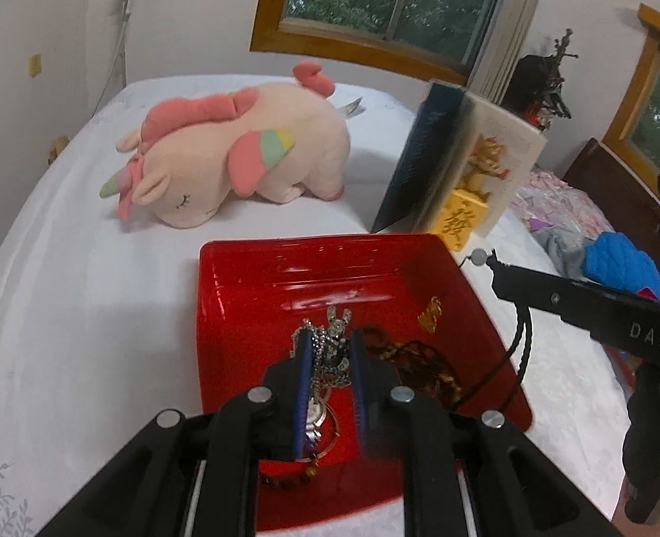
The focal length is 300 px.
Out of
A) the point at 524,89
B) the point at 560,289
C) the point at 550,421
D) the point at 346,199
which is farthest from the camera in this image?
the point at 524,89

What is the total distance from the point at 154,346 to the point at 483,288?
0.408 m

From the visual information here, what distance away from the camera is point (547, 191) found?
1635 millimetres

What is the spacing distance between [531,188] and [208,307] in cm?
207.0

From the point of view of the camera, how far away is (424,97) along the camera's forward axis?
26.2 cm

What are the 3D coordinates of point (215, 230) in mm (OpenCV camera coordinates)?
(-141, -47, 346)

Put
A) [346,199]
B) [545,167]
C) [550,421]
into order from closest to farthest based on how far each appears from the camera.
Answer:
[550,421] → [346,199] → [545,167]

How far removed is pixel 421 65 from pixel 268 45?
3.233ft

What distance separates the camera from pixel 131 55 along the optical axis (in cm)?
99.7

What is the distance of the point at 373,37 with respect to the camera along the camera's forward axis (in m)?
1.459

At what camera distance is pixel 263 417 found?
0.243ft

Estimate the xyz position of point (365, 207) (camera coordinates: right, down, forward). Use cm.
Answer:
(5.3, -9.2, 44.1)

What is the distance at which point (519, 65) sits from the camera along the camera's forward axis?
148.8cm

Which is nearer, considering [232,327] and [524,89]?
[232,327]

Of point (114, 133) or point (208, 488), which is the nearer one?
point (208, 488)

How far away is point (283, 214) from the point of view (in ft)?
1.279

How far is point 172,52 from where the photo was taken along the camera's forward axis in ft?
3.621

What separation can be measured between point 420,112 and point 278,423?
1.015 feet

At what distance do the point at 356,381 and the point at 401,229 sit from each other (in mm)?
358

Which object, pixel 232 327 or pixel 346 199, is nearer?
pixel 232 327

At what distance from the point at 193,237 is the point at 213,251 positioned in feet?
0.337

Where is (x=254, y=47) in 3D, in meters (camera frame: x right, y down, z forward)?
(-0.418, -1.220, 1.275)

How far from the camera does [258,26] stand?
3.874 ft
